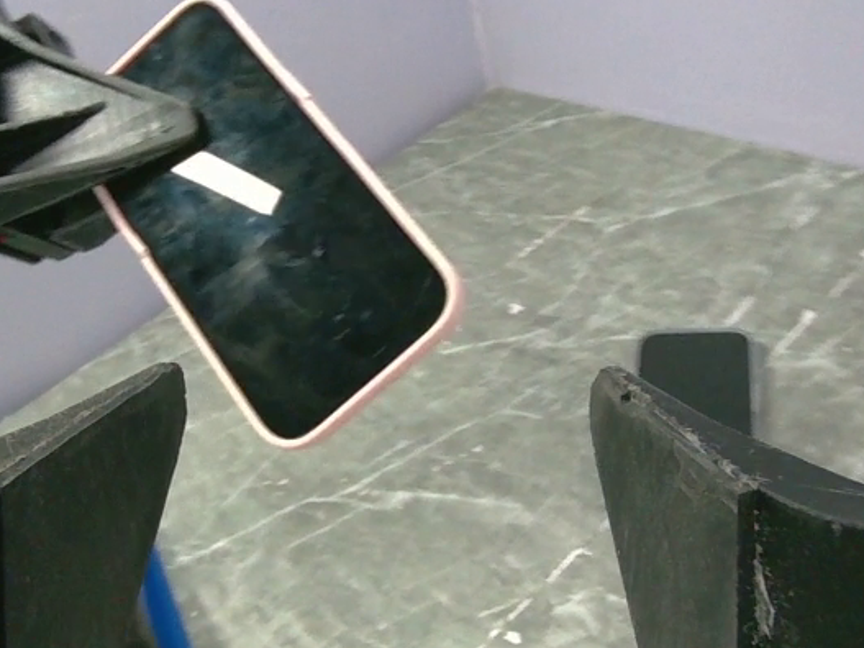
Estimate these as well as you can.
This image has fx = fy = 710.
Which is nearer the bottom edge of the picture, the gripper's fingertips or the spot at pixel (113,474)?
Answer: the spot at pixel (113,474)
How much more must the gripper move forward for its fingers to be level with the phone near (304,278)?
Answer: 5.8 centimetres
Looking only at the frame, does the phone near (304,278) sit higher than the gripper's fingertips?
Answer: yes
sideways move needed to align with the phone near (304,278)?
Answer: 2.8 centimetres to the left
